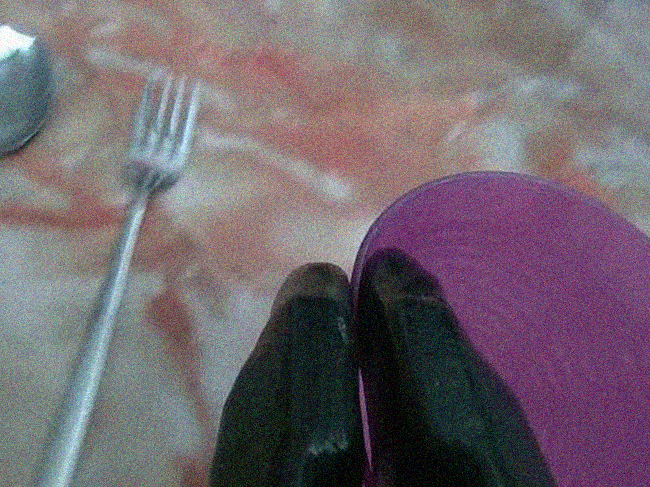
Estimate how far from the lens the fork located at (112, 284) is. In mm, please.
Roughly 176mm from the viewpoint.
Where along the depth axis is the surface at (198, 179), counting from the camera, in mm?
216mm.
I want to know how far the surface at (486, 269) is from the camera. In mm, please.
It's about 138mm away.
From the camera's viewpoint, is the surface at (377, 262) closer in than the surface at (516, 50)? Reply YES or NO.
YES
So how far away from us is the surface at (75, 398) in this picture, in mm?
Somewhere near 152mm.
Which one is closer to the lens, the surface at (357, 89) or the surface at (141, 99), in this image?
Closer: the surface at (141, 99)
